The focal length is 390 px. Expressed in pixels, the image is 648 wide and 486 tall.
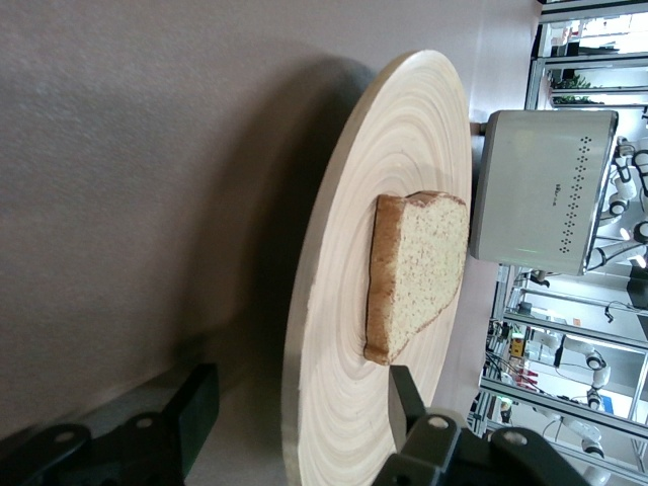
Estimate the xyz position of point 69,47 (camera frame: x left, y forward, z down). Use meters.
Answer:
(0.065, 0.098, -0.051)

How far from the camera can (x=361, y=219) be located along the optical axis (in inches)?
9.40

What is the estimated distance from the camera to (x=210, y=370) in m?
0.149

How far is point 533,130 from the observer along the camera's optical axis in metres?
0.578

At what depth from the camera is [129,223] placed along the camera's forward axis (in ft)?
0.395

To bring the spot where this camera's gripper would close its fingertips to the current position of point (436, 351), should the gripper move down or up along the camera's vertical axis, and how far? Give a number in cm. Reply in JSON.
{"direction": "down", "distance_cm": 3.8}

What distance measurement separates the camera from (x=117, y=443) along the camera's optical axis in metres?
0.107

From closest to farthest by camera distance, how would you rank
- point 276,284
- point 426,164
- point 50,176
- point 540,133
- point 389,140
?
point 50,176
point 276,284
point 389,140
point 426,164
point 540,133

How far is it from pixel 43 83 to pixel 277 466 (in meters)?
0.215

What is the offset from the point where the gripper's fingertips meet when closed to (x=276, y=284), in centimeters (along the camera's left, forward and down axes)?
(1.5, 3.1, -4.4)

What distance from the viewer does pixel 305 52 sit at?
18.5 cm

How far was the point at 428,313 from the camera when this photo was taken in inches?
12.75

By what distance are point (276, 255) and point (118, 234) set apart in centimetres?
8.3

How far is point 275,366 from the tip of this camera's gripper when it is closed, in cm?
4.5

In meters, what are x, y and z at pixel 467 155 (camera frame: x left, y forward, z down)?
(-0.122, 0.340, -0.080)

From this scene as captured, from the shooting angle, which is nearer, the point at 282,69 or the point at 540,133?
the point at 282,69

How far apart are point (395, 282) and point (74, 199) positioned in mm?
195

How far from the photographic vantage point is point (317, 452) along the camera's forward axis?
19.7cm

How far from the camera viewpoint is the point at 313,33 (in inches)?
7.43

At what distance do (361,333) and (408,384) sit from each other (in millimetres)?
133

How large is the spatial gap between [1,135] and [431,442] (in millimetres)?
129

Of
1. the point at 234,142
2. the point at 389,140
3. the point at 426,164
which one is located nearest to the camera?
the point at 234,142

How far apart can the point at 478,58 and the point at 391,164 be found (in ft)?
1.238

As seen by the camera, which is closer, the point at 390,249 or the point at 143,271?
the point at 143,271

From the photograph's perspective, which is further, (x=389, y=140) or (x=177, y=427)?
(x=389, y=140)

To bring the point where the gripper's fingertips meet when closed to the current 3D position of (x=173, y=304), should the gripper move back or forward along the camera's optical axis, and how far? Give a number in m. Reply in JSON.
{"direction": "back", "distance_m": 0.023}

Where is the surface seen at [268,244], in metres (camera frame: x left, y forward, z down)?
(0.027, 0.184, -0.001)
